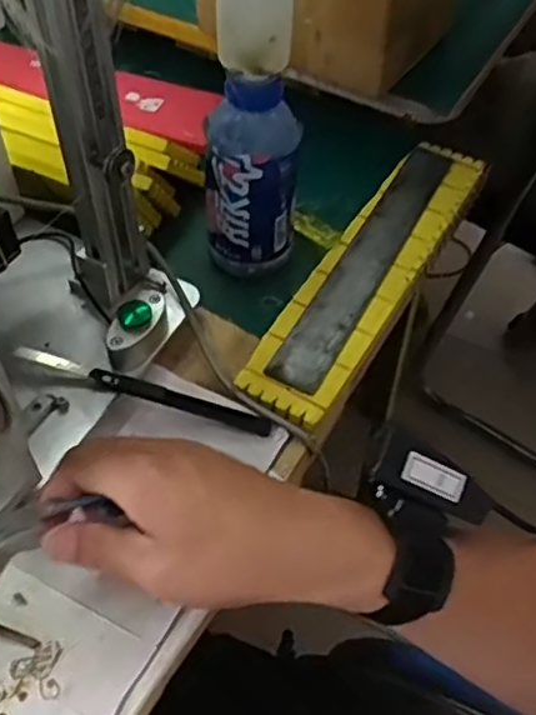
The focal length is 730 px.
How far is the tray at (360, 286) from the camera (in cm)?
60.2
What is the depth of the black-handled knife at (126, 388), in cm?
49.6
